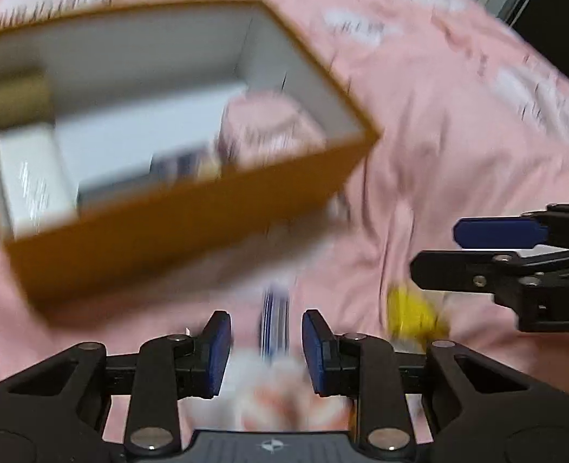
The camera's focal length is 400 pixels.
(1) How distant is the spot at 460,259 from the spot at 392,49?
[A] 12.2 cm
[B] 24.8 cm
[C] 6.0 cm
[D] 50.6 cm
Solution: D
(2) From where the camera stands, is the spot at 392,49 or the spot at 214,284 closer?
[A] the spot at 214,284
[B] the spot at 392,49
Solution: A
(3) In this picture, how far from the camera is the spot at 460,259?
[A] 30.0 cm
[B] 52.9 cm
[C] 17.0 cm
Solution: C
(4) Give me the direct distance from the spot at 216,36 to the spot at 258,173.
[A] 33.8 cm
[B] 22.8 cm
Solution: B
